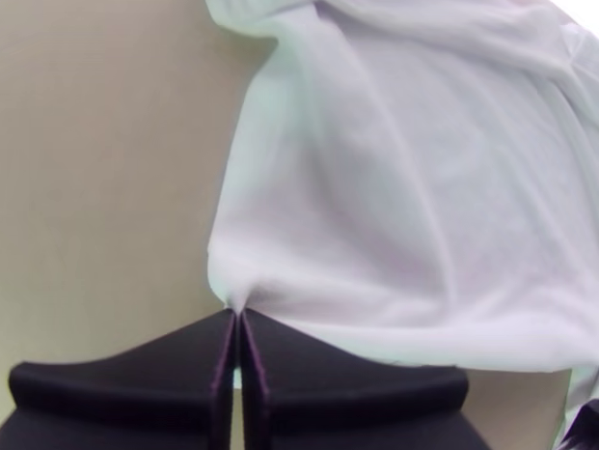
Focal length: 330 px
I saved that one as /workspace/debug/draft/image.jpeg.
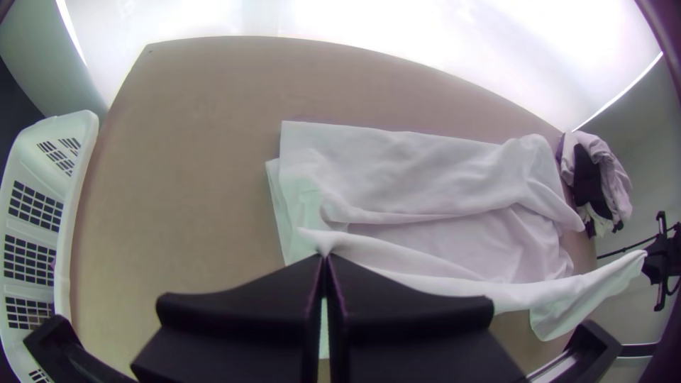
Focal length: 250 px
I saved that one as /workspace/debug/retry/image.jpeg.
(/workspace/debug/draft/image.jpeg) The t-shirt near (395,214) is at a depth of 0.185m.
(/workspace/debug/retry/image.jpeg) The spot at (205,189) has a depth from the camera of 0.241m.
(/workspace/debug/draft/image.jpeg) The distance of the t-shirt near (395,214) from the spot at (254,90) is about 0.109m.
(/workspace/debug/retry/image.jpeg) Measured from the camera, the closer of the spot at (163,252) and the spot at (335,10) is the spot at (163,252).
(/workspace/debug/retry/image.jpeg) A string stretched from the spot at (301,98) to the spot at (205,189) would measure 0.167m.
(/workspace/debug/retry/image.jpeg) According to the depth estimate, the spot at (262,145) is 0.270m from the camera.
